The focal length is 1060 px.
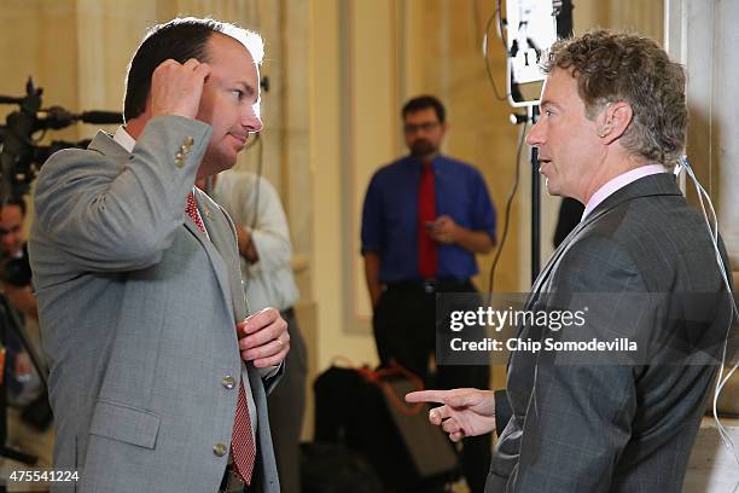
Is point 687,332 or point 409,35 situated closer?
point 687,332

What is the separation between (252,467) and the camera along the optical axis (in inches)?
77.3

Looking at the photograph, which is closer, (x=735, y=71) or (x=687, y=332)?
(x=687, y=332)

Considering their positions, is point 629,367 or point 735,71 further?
point 735,71

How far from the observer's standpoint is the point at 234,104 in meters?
1.93

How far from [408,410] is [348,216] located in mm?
2688

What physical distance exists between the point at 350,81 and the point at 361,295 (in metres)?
1.47

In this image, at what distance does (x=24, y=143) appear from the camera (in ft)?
11.1

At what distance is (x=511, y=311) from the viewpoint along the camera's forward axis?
203 centimetres

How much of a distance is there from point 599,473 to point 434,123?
4083mm

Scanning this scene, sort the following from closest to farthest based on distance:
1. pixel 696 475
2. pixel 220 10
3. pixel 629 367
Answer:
1. pixel 629 367
2. pixel 696 475
3. pixel 220 10

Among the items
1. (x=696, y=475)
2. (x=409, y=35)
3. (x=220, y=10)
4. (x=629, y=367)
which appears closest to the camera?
(x=629, y=367)

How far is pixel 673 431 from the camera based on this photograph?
1.72 metres

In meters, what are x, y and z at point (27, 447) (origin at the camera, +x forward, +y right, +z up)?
(4.25, -1.38, -0.81)

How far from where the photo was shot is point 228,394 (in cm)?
180

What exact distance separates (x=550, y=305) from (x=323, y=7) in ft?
17.9

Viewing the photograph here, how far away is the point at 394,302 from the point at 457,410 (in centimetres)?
327

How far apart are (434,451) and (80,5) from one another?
2.51m

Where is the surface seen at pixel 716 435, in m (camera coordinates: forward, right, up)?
(2.14, 0.70, -0.38)

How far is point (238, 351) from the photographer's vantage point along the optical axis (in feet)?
5.99

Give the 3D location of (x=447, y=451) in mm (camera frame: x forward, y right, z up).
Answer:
(4926, 363, -954)

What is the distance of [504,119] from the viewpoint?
6836 millimetres

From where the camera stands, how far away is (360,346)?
24.0 ft
